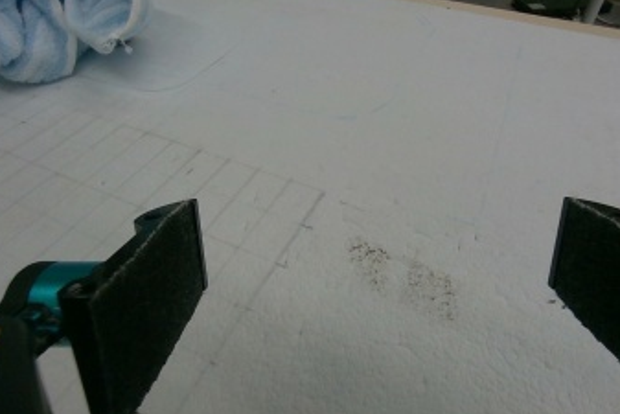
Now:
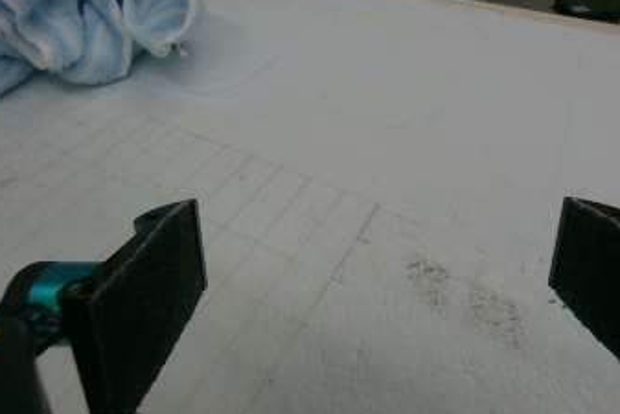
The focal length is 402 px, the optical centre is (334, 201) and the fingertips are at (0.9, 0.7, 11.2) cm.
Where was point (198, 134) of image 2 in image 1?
[146, 131]
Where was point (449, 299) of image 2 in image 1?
[388, 277]
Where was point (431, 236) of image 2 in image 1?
[373, 220]
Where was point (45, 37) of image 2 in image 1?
out of view
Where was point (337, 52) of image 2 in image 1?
[288, 47]
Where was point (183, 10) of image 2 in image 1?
[127, 6]
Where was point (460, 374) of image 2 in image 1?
[396, 346]
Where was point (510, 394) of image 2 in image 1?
[442, 362]
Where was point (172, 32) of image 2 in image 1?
[115, 28]
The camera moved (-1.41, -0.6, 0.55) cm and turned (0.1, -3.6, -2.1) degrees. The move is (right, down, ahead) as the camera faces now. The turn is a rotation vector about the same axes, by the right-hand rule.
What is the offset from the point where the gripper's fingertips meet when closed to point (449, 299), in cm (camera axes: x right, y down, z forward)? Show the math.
Same point in image 1: (388, 277)
Lens distortion: small
Corrected for the turn = (388, 277) rotated by (-0.1, 3.6, 2.1) degrees = (411, 281)
Parallax in x = 411 - 449 = -38 px
Pixels from centre = 411 - 334 = 77 px
Depth = (focal length * move right - pixels from centre * move ahead) / parallax = (402 * (-1.41) - 77 * 0.55) / (-38) = (-566.82 - 42.35) / (-38) = -609.17 / (-38) = 16.0 cm
Right of the camera = (x - centre x) * depth / focal length = (449 - 334) * 16.0 / 402 = 4.6 cm
Down from the camera = (y - centre y) * depth / focal length = (299 - 201) * 16.0 / 402 = 3.9 cm
From the fingertips = (right, down, depth) - fingertips = (4.6, 3.9, 16.0) - (0.9, 0.7, 11.2) = (3.7, 3.2, 4.8) cm
Is that point where the fingertips would close? no
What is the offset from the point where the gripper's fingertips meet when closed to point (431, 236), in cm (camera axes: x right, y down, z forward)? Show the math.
Same point in image 1: (373, 220)
Lens distortion: small
Corrected for the turn = (373, 220) rotated by (-0.1, 3.6, 2.1) degrees = (398, 223)
Parallax in x = 398 - 431 = -33 px
Pixels from centre = 398 - 334 = 64 px
Depth = (focal length * move right - pixels from centre * move ahead) / parallax = (402 * (-1.41) - 64 * 0.55) / (-33) = (-566.82 - 35.2) / (-33) = -602.02 / (-33) = 18.2 cm
Right of the camera = (x - centre x) * depth / focal length = (431 - 334) * 18.2 / 402 = 4.4 cm
Down from the camera = (y - centre y) * depth / focal length = (236 - 201) * 18.2 / 402 = 1.6 cm
From the fingertips = (right, down, depth) - fingertips = (4.4, 1.6, 18.2) - (0.9, 0.7, 11.2) = (3.5, 0.9, 7.0) cm
Is that point where the fingertips would close? no
